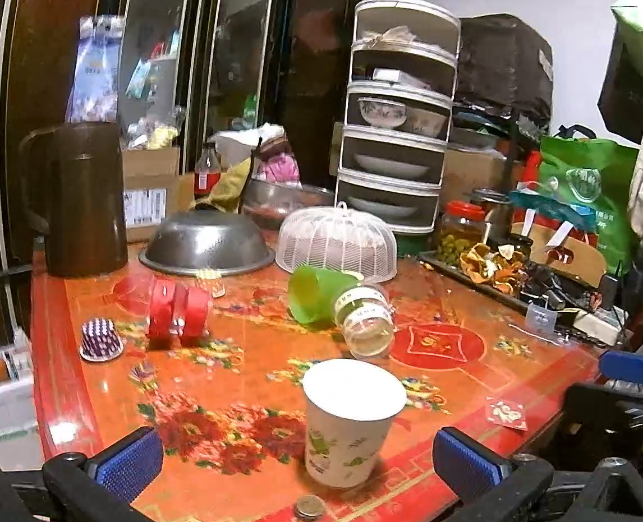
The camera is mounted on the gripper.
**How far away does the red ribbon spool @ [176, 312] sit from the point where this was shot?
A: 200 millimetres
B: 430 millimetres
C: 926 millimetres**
B: 430 millimetres

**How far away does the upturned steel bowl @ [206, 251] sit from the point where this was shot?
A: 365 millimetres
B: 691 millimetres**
B: 691 millimetres

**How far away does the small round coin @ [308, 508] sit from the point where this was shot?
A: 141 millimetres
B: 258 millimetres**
B: 258 millimetres

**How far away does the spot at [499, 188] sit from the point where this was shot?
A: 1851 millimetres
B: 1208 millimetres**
B: 1208 millimetres

